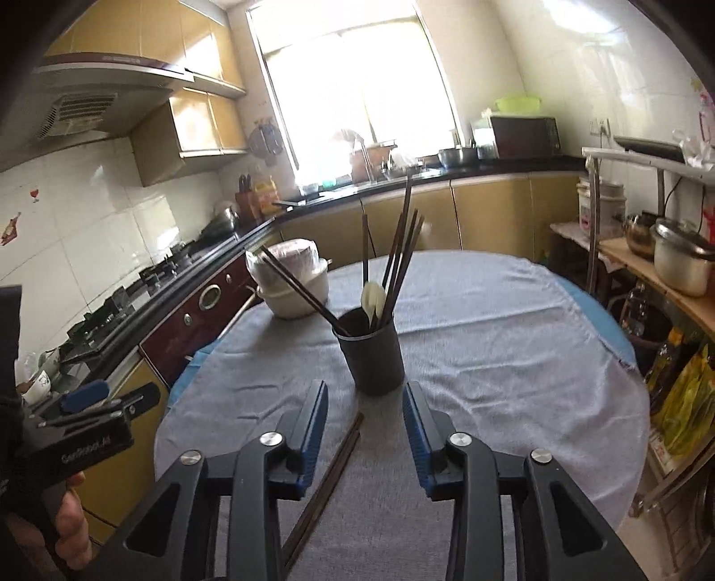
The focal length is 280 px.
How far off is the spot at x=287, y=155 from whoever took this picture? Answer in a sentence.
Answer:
In camera coordinates, the spot at x=287, y=155 has a depth of 155.4cm.
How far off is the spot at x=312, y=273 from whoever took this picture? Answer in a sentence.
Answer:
In camera coordinates, the spot at x=312, y=273 has a depth of 59.5cm.
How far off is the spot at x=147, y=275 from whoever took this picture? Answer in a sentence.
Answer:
In camera coordinates, the spot at x=147, y=275 has a depth of 81.0cm.
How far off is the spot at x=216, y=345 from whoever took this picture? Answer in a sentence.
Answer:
In camera coordinates, the spot at x=216, y=345 has a depth of 61.5cm.
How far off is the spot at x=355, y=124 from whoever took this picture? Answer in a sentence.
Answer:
In camera coordinates, the spot at x=355, y=124 has a depth of 148.8cm.
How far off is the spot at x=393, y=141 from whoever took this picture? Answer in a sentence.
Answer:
In camera coordinates, the spot at x=393, y=141 has a depth of 152.9cm.
